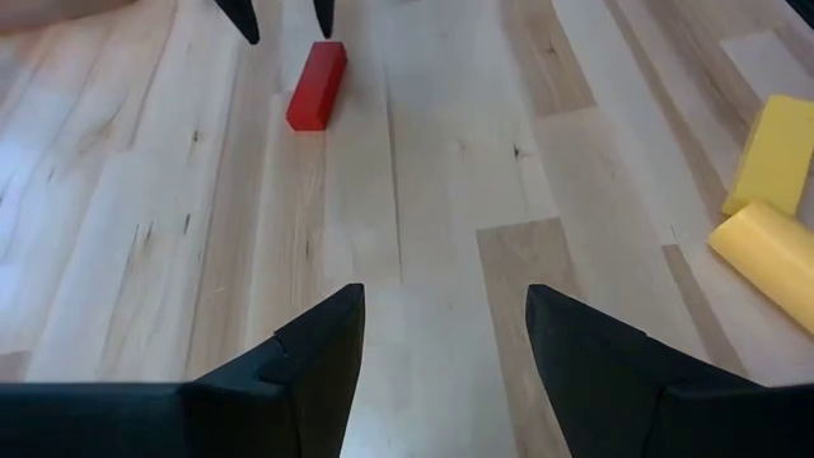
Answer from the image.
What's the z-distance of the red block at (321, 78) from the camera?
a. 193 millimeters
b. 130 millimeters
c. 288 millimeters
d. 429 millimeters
c.
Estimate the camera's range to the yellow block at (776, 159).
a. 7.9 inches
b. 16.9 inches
a.
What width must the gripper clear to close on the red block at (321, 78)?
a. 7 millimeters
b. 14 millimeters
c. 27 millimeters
c.
